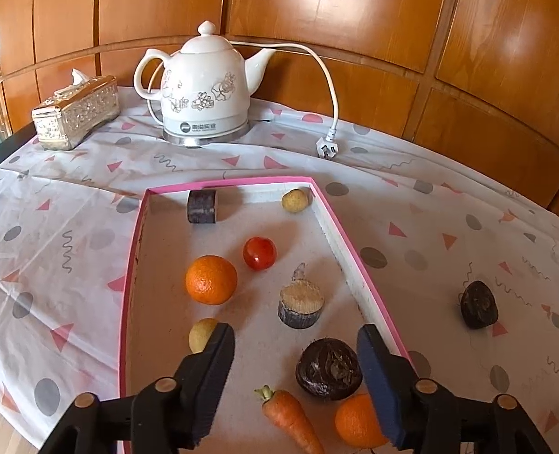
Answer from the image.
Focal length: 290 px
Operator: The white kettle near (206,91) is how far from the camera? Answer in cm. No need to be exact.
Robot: Roughly 38 cm.
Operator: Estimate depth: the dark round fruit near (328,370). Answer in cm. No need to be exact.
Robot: Roughly 16 cm.
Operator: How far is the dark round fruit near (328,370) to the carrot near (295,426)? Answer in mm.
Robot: Roughly 42 mm.
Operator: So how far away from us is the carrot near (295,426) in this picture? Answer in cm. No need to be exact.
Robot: Roughly 14 cm.
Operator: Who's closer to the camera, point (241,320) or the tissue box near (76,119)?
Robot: Point (241,320).
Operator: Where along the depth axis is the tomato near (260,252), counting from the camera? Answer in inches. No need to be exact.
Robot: Roughly 9 in.
